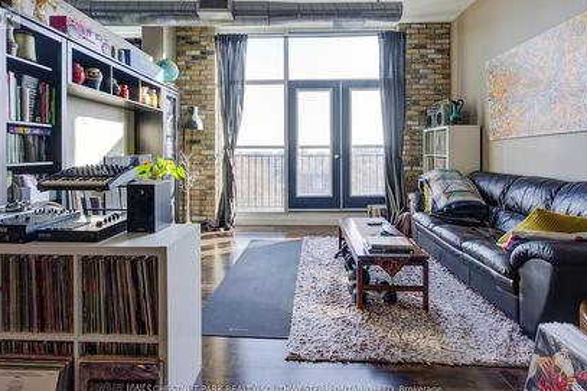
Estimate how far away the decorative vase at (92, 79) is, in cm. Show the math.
Endpoints: (93, 67), (93, 89)
Real size ≈ 17.9 cm
Size in pixels = 89 - 67 = 22 px
Focal length ≈ 380 px
Depth = focal length × real size / size in pixels = 380 × 17.9 / 22 = 309.2 cm
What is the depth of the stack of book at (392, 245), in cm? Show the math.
Endpoints: (365, 245), (412, 245)
Real size ≈ 31.8 cm
Size in pixels = 412 - 365 = 47 px
Depth = focal length × real size / size in pixels = 380 × 31.8 / 47 = 257.1 cm
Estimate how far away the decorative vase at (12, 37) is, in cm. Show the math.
Endpoints: (11, 23), (12, 55)
Real size ≈ 19.1 cm
Size in pixels = √((12 - 11)² + (55 - 23)²) = 32 px
Depth = focal length × real size / size in pixels = 380 × 19.1 / 32 = 226.8 cm
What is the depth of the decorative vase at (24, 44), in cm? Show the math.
Endpoints: (25, 30), (27, 60)
Real size ≈ 18.8 cm
Size in pixels = √((27 - 25)² + (60 - 30)²) = 30 px
Depth = focal length × real size / size in pixels = 380 × 18.8 / 30 = 238.1 cm
